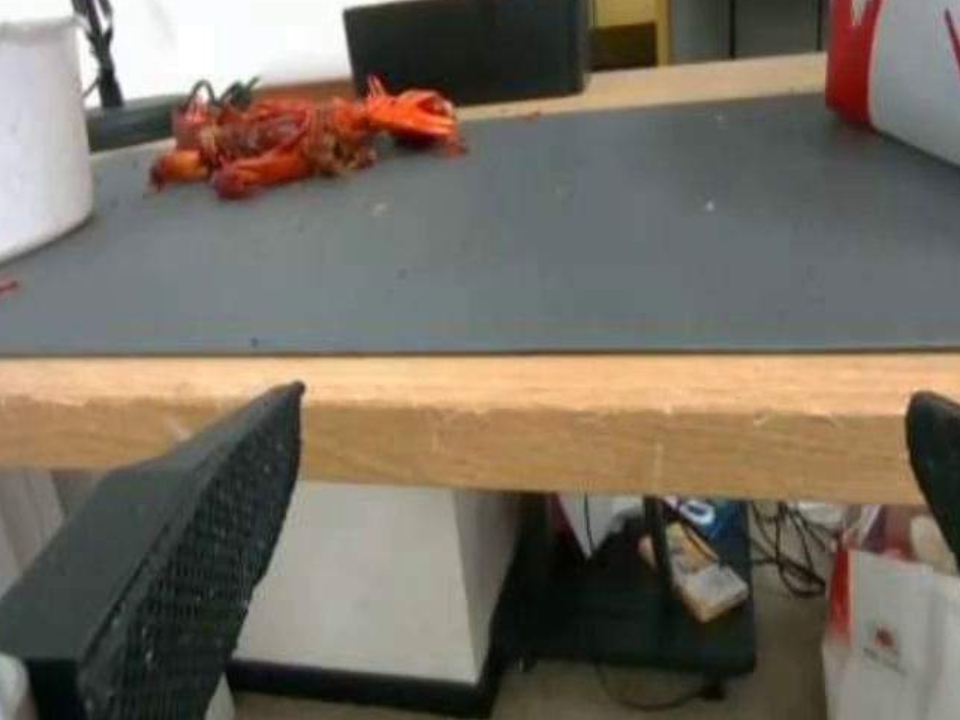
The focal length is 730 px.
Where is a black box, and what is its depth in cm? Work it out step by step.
Location: (465, 39)
Edges: (349, 61), (589, 35)
Span in the image = √((589 − 349)² + (61 − 35)²) = 241 px
Real span ≈ 23.9 cm
Depth = focal length × real span ÷ span in the image = 730 × 23.9 ÷ 241 = 72.4 cm
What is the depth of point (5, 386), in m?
0.26
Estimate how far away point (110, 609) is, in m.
0.07
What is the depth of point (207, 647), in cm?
8.8
